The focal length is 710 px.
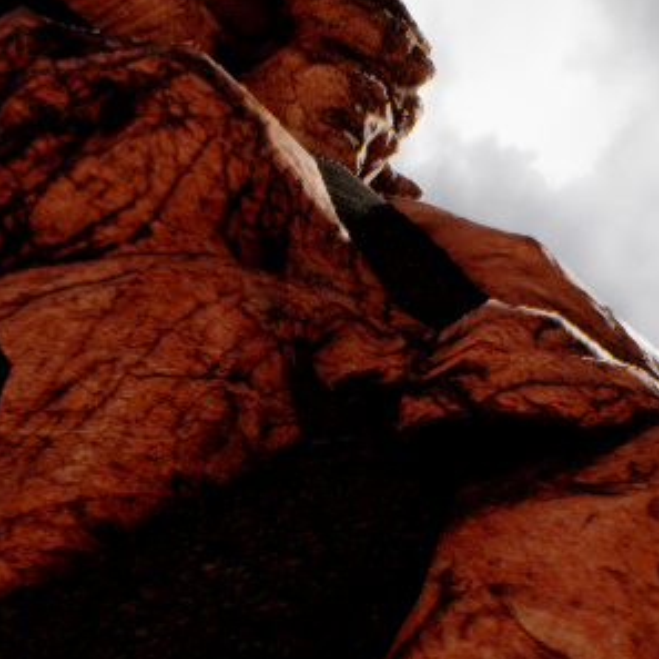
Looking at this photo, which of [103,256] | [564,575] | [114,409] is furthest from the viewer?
[103,256]

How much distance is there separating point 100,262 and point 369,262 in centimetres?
319

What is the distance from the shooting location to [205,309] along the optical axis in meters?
6.09

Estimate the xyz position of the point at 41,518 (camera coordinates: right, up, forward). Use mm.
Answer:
(-1772, -1184, 4385)

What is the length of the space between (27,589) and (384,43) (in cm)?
2118

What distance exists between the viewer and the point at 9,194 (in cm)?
687

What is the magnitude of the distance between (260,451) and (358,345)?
1766mm

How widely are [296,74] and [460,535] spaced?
1746cm

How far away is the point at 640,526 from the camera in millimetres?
4457

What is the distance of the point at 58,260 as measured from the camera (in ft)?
21.8

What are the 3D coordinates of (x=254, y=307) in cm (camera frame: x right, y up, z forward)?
(-64, 14, 638)

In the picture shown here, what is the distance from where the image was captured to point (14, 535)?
168 inches

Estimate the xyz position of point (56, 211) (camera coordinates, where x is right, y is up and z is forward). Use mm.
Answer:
(-2432, 982, 6925)

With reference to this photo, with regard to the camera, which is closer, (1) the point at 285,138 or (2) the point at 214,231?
(2) the point at 214,231

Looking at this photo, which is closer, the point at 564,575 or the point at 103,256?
the point at 564,575

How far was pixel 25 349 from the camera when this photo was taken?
18.8 feet

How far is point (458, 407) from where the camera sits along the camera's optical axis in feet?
18.8

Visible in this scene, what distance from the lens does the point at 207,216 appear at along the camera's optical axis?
7252mm

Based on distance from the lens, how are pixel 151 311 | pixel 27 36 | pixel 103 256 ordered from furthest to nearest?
pixel 27 36
pixel 103 256
pixel 151 311

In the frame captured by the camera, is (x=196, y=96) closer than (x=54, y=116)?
No

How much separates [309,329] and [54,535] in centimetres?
306

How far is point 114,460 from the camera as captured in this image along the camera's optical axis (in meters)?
4.75

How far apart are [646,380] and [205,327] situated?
364cm
